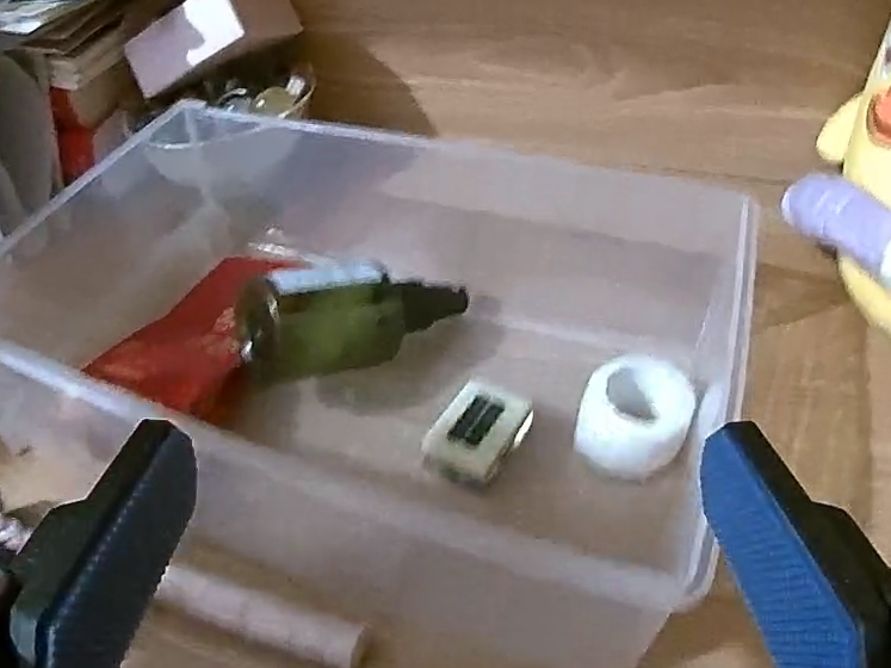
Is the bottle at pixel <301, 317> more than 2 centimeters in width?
yes

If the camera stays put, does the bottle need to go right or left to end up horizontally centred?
right

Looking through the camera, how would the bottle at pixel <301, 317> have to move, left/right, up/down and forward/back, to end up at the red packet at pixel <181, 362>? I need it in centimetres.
left: 5 centimeters / down: 2 centimeters / forward: 1 centimeter

